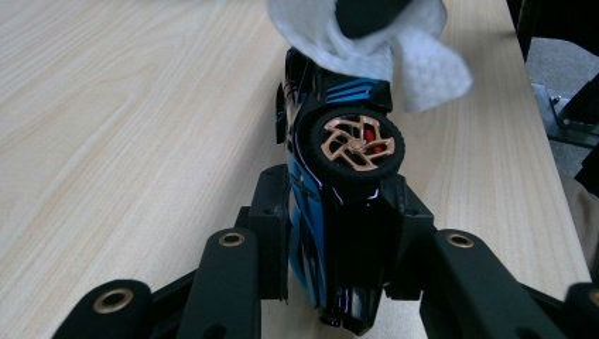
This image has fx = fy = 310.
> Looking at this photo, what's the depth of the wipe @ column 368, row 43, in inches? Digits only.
2.9
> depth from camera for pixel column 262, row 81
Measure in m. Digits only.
0.184
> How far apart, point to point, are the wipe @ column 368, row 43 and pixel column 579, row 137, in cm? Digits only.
141.5
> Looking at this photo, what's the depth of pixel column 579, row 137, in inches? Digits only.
42.8
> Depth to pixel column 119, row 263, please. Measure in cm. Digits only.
11.6
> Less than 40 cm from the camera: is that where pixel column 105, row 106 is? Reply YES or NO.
YES
